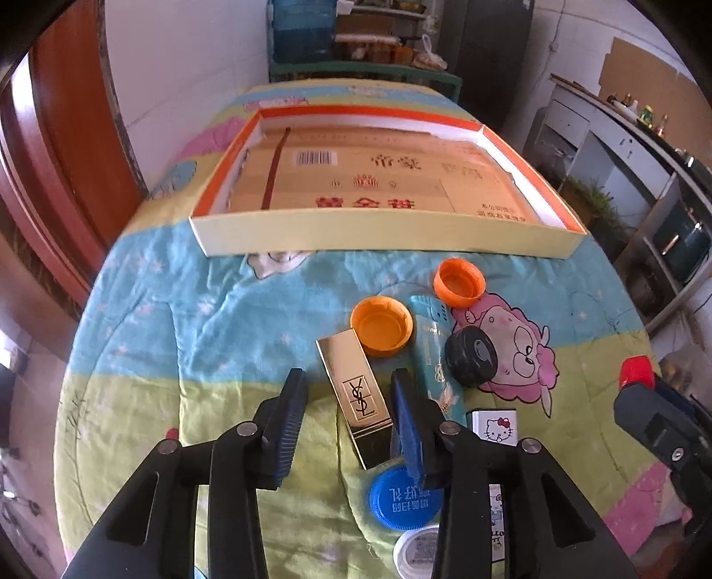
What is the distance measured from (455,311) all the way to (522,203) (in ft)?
0.570

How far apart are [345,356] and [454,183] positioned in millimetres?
199

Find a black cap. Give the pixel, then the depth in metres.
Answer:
[471,360], 0.115 metres

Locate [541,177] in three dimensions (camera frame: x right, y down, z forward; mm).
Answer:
(194, -130, 208)

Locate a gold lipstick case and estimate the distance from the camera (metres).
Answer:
[356,396], 0.107 metres

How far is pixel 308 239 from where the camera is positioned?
161mm

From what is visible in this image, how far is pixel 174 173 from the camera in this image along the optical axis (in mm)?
230

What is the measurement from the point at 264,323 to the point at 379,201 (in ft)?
0.419

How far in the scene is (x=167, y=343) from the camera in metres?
0.128

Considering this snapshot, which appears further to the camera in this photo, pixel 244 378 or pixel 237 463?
pixel 244 378

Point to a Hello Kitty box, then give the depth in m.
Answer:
[495, 426], 0.105 m

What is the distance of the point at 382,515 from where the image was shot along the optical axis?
0.084 meters

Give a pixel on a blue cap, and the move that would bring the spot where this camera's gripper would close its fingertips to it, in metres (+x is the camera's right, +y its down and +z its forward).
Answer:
(400,499), offset (0.020, 0.041, -0.044)

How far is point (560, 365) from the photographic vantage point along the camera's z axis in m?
0.133

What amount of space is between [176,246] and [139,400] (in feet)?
0.363

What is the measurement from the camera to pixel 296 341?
13.5 centimetres

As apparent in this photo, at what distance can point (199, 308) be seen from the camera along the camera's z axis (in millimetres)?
141

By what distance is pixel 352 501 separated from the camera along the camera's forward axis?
0.095 meters

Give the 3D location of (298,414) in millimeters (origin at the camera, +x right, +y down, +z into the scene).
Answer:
(-20, 42, 100)

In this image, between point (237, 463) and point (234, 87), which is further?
point (234, 87)

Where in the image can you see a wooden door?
[66,146]

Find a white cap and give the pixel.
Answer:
(416, 552)

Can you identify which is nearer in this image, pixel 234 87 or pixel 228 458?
pixel 228 458
